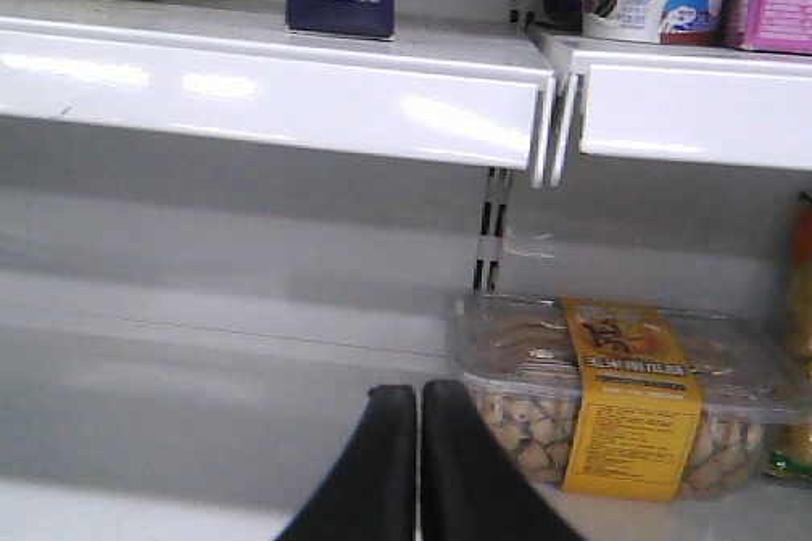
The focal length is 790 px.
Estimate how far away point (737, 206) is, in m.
0.61
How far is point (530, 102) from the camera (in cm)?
25.5
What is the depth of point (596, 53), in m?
0.25
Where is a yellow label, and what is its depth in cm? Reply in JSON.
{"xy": [640, 414], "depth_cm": 49.1}
